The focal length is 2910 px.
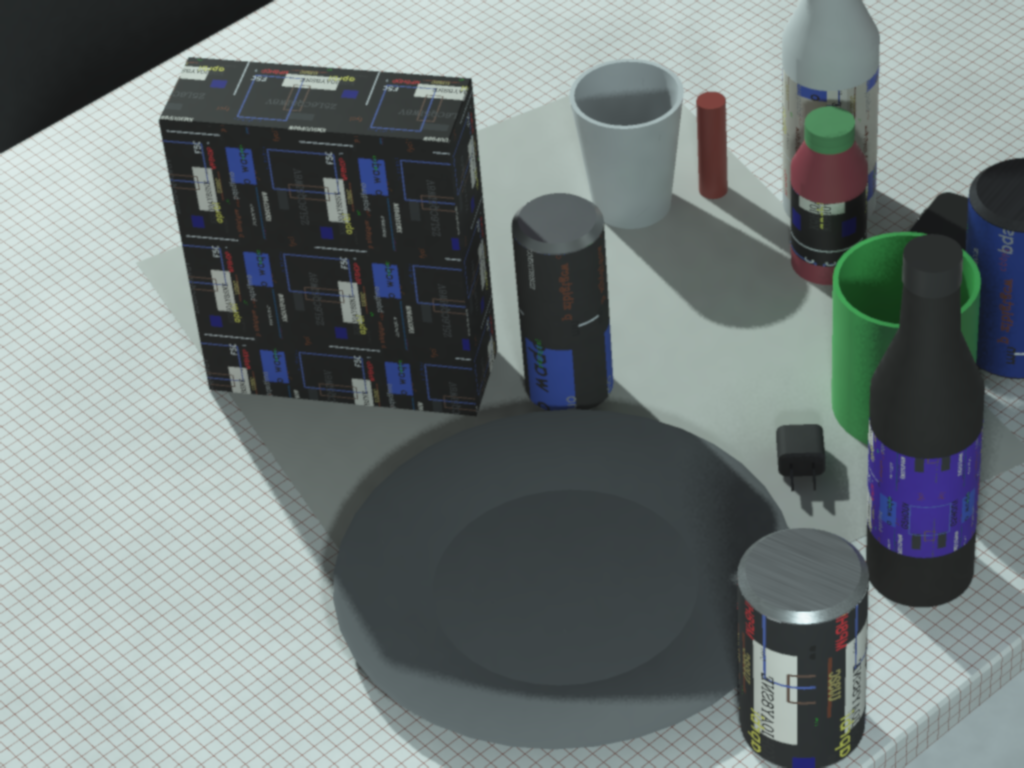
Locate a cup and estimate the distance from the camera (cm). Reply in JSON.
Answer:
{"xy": [628, 138], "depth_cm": 179.2}

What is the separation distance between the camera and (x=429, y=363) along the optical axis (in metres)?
1.714

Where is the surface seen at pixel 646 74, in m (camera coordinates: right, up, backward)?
(0.085, 0.195, -1.837)

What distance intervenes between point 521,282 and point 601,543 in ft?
0.516

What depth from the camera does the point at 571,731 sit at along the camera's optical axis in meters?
1.535

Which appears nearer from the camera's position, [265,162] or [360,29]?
[265,162]

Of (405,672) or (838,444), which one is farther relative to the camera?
(838,444)

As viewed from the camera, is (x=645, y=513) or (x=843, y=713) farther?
(x=645, y=513)

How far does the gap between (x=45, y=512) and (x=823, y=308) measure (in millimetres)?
487

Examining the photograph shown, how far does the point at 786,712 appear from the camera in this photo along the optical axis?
4.888 ft

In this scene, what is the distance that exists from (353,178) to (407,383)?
0.156 metres

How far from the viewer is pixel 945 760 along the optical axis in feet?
8.513

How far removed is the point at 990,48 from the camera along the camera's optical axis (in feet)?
6.456

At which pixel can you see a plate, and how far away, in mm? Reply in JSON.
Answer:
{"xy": [553, 578], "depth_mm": 1631}

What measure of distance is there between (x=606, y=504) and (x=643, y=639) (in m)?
0.106

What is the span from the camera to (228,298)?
171.2cm

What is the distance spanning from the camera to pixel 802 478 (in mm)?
1681

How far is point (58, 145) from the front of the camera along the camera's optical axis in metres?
1.958

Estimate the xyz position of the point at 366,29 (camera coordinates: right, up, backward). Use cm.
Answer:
(-10.2, 24.8, -203.1)
